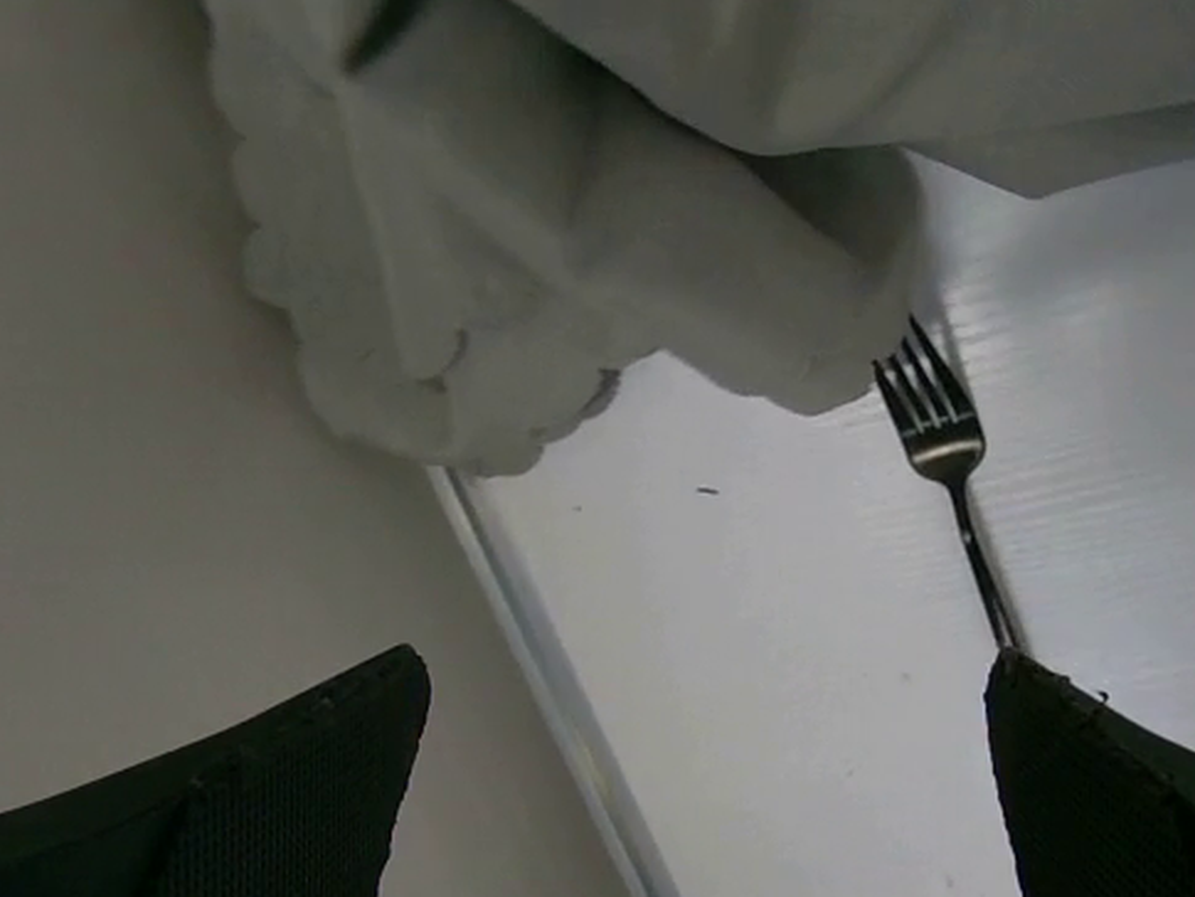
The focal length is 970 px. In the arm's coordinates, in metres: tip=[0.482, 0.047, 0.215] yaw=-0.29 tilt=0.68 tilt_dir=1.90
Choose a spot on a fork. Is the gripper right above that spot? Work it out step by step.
Fork: pixel (927, 402)
Spot straight below the gripper: (977, 426)
Error right in the picture ≈ -0.017 m
Error up in the picture ≈ 0.007 m
Picture right, in the arm's axes = (cos(yaw), sin(yaw)) = (cos(-0.29), sin(-0.29)) = (0.958, -0.286)
Picture up, in the arm's axes = (-sin(yaw), cos(yaw)) = (0.286, 0.958)
Move = error right * picture right + error up * picture up = -0.017 * (0.958, -0.286) + 0.007 * (0.286, 0.958) = (-0.014, 0.012) m
New position = tip + move = (0.482, 0.047) + (-0.014, 0.012) = (0.468, 0.059) m
Length of the move = sqrt((-0.014)^2 + 0.012^2) = 0.018 m
Lined up (within 0.02 m)? 0.018 < 0.02, so yes
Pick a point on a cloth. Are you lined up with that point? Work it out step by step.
Cloth: pixel (528, 173)
Spot straight below the gripper: (977, 426)
Error right in the picture ≈ -0.060 m
Error up in the picture ≈ 0.072 m
Picture right, in the arm's axes = (cos(yaw), sin(yaw)) = (cos(-0.29), sin(-0.29)) = (0.958, -0.286)
Picture up, in the arm's axes = (-sin(yaw), cos(yaw)) = (0.286, 0.958)
Move = error right * picture right + error up * picture up = -0.060 * (0.958, -0.286) + 0.072 * (0.286, 0.958) = (-0.037, 0.086) m
New position = tip + move = (0.482, 0.047) + (-0.037, 0.086) = (0.445, 0.133) m
Length of the move = sqrt((-0.037)^2 + 0.086^2) = 0.094 m
Lined up (within 0.02 m)? 0.094 >= 0.02, so no
